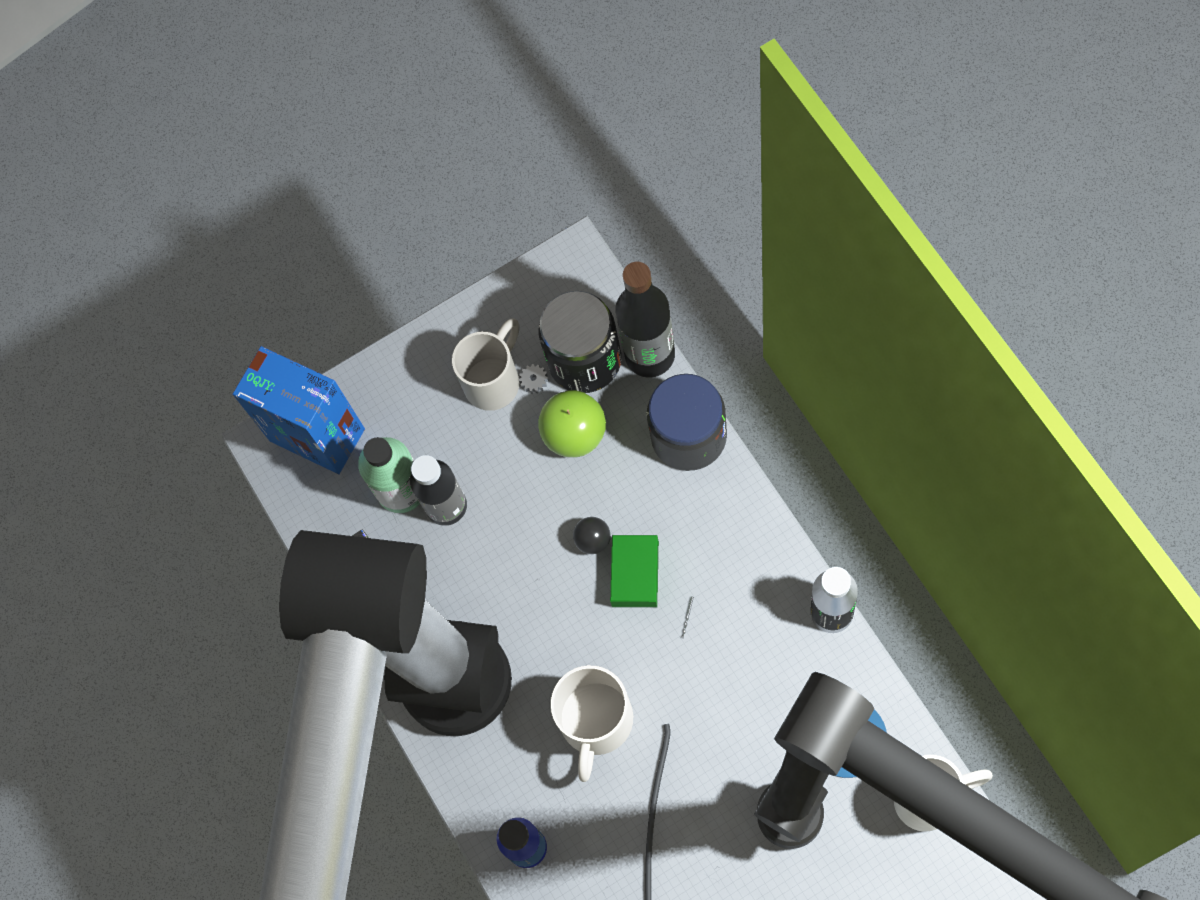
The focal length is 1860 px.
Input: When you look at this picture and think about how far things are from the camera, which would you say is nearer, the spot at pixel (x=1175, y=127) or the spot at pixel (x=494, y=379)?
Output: the spot at pixel (x=494, y=379)
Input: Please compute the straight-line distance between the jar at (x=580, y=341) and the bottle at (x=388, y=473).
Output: about 0.9 feet
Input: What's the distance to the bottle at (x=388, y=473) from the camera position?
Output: about 6.7 feet
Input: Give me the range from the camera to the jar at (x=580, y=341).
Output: about 6.8 feet
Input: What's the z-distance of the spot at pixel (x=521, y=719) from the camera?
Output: about 6.8 feet
